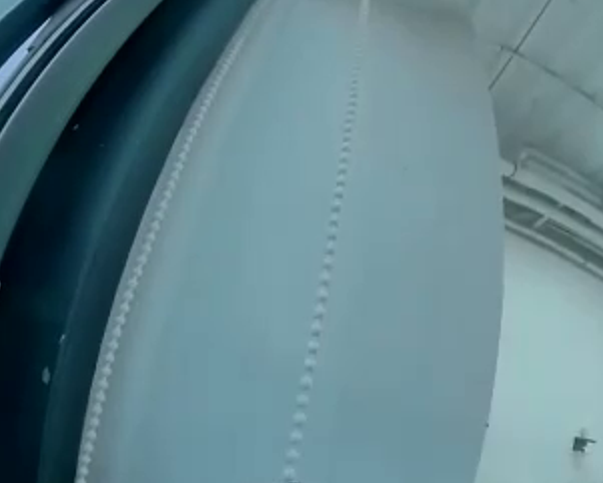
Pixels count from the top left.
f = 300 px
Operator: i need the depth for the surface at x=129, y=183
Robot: About 0.156 m
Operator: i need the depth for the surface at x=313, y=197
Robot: About 0.188 m
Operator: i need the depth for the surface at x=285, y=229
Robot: About 0.177 m
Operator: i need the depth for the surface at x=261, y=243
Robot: About 0.173 m
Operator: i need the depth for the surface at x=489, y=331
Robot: About 0.159 m
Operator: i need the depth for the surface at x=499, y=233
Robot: About 0.190 m
